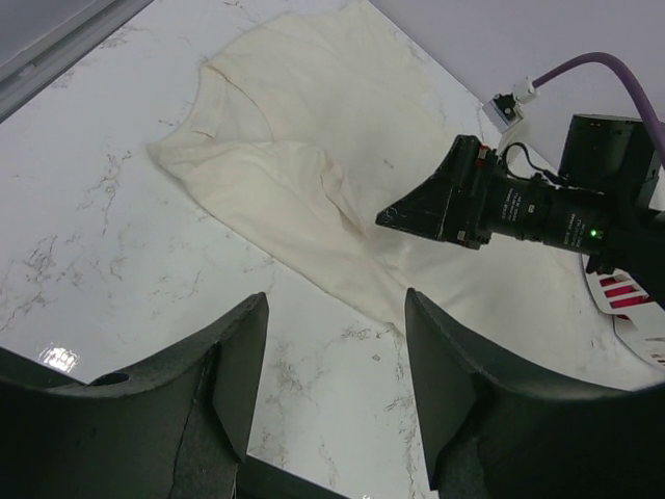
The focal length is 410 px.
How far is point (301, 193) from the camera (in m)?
0.480
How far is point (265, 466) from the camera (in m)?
0.359
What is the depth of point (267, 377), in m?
0.387
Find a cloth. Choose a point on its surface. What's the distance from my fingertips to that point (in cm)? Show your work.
Where the fingertips would meet: at (333, 302), depth: about 14.9 cm
Cloth: at (308, 132), depth: about 51.9 cm
Forward = object depth - fingertip depth = 51.9 - 14.9 = 37.0 cm
Right of the fingertips: about -3.7 cm
Down from the fingertips: about -17.0 cm
Distance = sqrt(forward^2 + right^2 + down^2) = sqrt(37.0^2 + (-3.7)^2 + (-17.0)^2) = 40.9 cm
